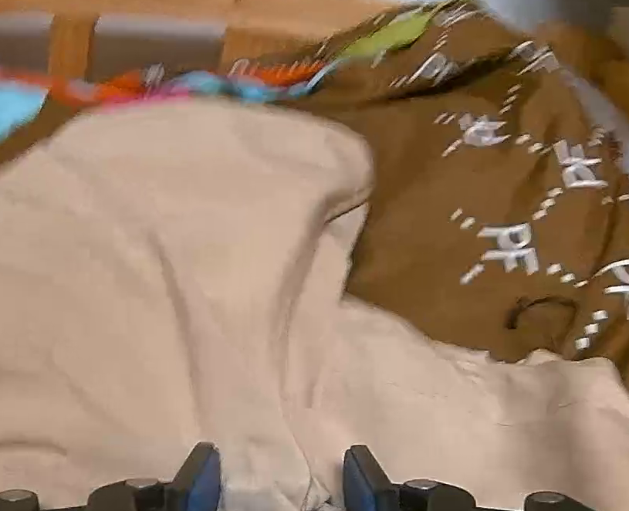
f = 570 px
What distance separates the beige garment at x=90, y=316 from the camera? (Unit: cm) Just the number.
14.7
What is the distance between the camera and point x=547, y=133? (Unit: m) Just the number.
0.336
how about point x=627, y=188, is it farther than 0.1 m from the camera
yes
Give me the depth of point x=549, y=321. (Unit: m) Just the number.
0.243
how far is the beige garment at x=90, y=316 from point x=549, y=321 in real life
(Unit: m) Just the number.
0.193
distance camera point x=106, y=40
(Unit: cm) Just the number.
56.0
